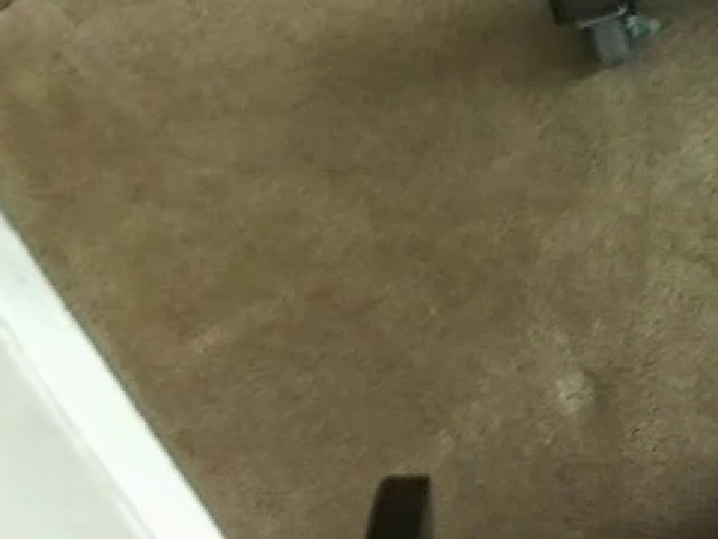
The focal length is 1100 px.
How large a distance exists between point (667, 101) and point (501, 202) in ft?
0.53

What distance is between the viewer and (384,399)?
989mm

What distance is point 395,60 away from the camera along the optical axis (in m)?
0.96

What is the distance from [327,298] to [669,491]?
1.141 feet

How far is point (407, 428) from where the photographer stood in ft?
3.24

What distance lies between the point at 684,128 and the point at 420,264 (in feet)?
0.83

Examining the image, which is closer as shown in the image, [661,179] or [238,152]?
[661,179]

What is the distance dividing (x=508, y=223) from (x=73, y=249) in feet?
1.28

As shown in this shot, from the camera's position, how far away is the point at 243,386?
3.339ft

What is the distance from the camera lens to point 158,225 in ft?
3.35

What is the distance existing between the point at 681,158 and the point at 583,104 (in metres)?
0.09

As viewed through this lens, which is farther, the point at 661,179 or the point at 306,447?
the point at 306,447

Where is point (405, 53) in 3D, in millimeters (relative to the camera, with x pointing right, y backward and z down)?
(42, -957, -181)

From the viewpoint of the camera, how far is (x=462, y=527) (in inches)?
38.73

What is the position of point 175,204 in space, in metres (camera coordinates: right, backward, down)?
(-0.157, -1.015, -0.055)

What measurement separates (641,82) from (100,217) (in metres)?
0.49

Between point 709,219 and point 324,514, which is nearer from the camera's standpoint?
point 709,219

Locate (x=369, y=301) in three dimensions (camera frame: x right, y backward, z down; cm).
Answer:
(1.1, -98.3, 2.9)

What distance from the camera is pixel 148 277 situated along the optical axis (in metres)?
1.03

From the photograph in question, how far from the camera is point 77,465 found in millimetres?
945

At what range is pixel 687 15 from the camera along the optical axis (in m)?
0.90
